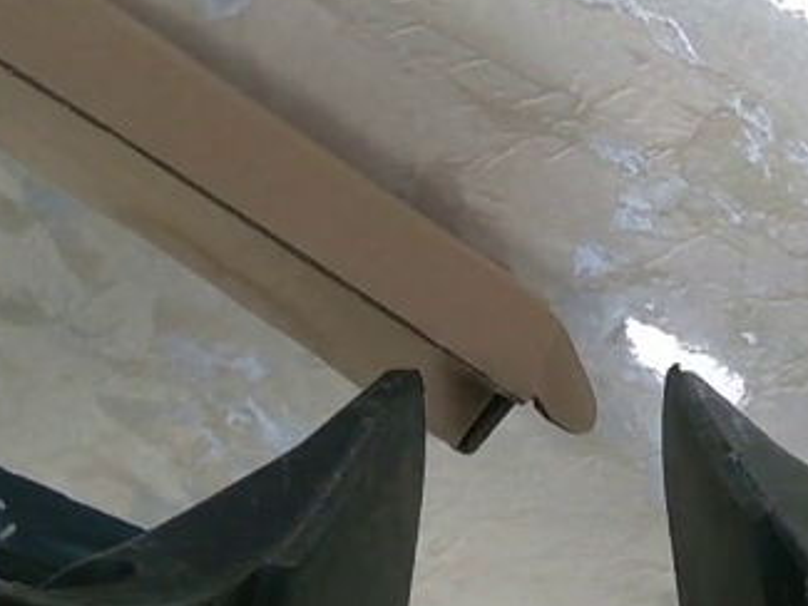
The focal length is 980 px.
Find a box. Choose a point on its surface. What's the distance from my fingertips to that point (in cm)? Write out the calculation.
Where the fingertips would meet: pixel (540, 391), depth ≈ 14.9 cm
Box: pixel (157, 150), depth ≈ 14.6 cm
Forward = object depth - fingertip depth = 14.6 - 14.9 = -0.3 cm
Right of the fingertips ≈ -5.7 cm
Down from the fingertips ≈ -3.6 cm
Straight-line distance = sqrt(forward^2 + right^2 + down^2) = sqrt((-0.3)^2 + (-5.7)^2 + (-3.6)^2) = 6.7 cm
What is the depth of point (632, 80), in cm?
23.4
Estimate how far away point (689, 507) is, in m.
0.116
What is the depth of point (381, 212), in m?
0.164
